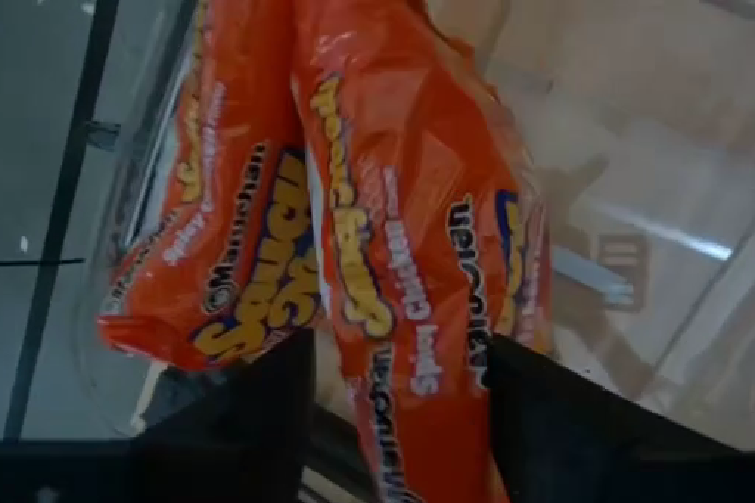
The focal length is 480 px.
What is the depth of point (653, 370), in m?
0.189
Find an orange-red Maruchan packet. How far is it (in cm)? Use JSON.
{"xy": [214, 289], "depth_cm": 12.2}
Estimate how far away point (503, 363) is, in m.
0.090
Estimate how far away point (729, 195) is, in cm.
17.3
